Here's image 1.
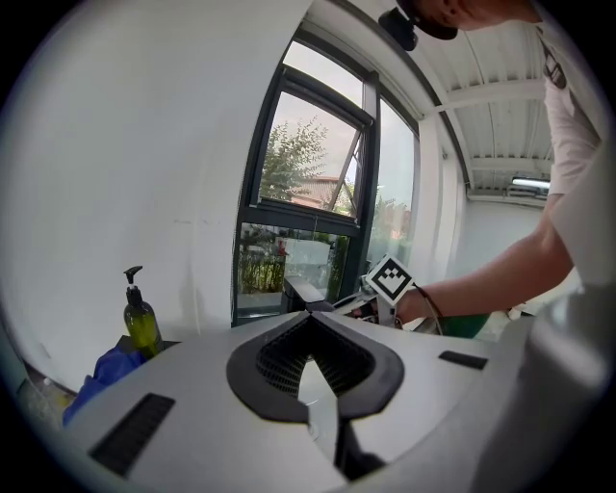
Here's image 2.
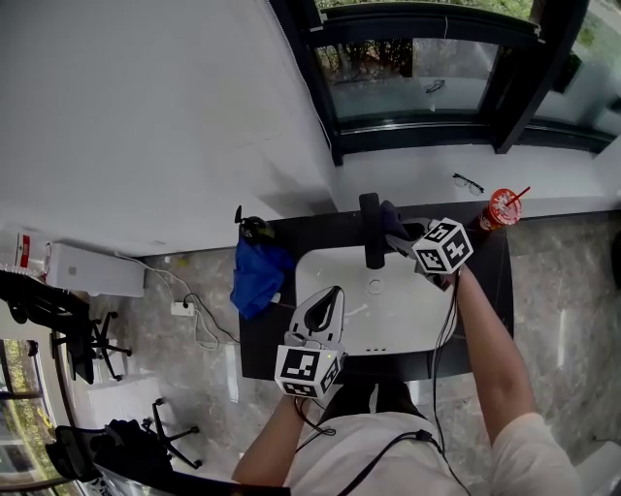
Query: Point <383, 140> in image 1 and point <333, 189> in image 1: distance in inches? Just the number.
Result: 33.0
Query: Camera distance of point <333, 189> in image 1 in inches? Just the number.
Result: 34.6
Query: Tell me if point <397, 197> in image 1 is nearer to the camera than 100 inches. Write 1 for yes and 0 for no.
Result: 1
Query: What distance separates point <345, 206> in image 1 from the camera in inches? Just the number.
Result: 37.0
